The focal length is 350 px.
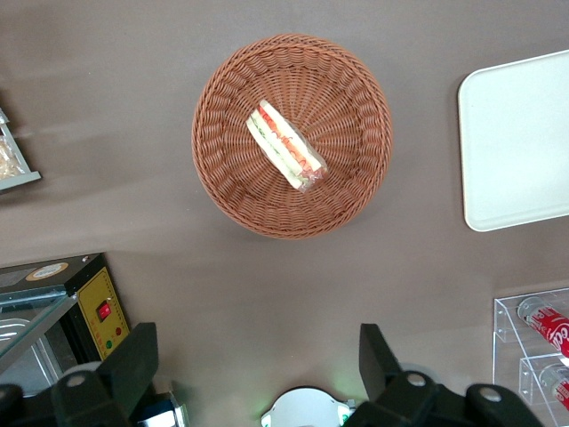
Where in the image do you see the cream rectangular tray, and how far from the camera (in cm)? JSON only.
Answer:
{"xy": [520, 143], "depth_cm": 55.7}

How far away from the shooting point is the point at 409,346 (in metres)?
0.683

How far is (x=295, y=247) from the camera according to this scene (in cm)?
61.7

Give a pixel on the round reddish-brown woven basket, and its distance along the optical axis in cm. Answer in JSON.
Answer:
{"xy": [223, 187], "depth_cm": 54.6}

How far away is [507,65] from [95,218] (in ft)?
2.336

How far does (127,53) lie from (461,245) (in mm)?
638

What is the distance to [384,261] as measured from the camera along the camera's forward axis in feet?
2.051

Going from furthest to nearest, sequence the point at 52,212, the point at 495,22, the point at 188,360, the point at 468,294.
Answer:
the point at 188,360, the point at 468,294, the point at 52,212, the point at 495,22

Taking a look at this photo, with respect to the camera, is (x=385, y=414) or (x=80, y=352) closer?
(x=385, y=414)

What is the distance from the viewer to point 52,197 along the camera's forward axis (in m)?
0.588

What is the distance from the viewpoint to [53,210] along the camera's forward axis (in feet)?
1.952

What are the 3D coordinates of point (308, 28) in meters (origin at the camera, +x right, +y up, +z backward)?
(0.033, 0.280, -0.508)

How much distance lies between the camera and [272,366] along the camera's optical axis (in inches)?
27.46

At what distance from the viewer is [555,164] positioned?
56.7 centimetres

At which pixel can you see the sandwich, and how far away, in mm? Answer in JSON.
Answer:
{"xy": [284, 145], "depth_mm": 463}

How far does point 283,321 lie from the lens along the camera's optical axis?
66.4cm

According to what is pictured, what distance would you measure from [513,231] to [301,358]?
1.512ft

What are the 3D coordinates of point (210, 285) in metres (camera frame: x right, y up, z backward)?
(-0.142, -0.124, -0.640)

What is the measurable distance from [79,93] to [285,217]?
0.378m
